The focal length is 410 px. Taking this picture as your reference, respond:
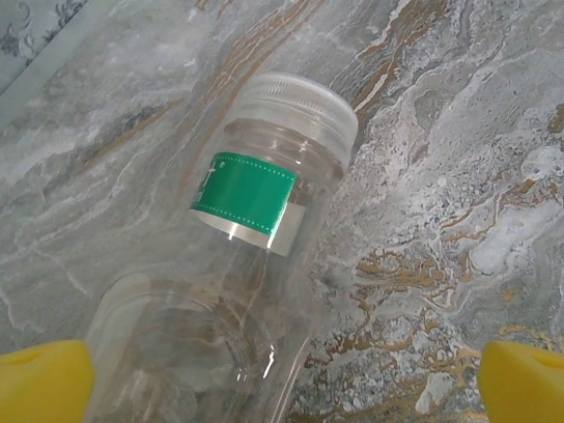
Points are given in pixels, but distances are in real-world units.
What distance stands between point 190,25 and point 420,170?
0.389ft

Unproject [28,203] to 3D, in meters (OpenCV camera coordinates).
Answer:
(-0.107, -0.003, 0.170)

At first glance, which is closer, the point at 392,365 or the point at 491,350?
the point at 491,350

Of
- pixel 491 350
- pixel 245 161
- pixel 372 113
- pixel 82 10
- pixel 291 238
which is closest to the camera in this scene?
pixel 491 350

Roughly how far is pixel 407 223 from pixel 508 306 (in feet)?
0.147

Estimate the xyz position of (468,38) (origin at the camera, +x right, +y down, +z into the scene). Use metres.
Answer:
(0.076, -0.071, 0.166)

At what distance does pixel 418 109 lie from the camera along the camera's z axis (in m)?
0.162

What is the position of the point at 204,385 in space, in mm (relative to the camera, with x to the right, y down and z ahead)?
(-28, 63, 147)

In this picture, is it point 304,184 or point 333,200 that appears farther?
point 333,200

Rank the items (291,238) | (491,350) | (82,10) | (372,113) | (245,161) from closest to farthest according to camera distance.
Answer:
(491,350)
(245,161)
(291,238)
(372,113)
(82,10)

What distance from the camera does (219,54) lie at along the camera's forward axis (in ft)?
0.578

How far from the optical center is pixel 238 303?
15.2cm

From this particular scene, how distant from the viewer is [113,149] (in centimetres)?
17.1

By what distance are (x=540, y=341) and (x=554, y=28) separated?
0.123 metres

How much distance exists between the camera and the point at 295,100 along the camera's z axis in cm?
11.8

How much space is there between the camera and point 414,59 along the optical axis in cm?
16.6

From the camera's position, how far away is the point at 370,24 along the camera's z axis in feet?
0.564

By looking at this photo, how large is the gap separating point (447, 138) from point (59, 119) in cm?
16.4

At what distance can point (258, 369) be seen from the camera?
0.146 metres

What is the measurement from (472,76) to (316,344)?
0.398ft

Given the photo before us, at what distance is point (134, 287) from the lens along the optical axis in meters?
0.157

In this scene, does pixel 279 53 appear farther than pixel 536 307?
Yes

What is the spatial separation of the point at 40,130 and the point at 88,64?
0.118ft
